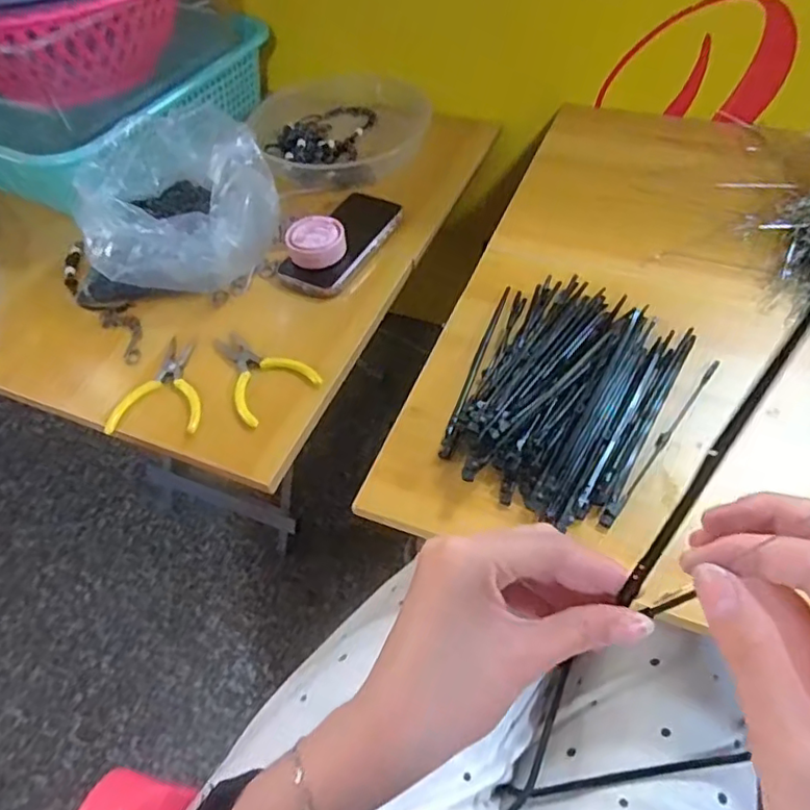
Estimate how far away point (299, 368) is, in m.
0.567
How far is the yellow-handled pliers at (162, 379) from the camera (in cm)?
56.8
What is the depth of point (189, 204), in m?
0.614
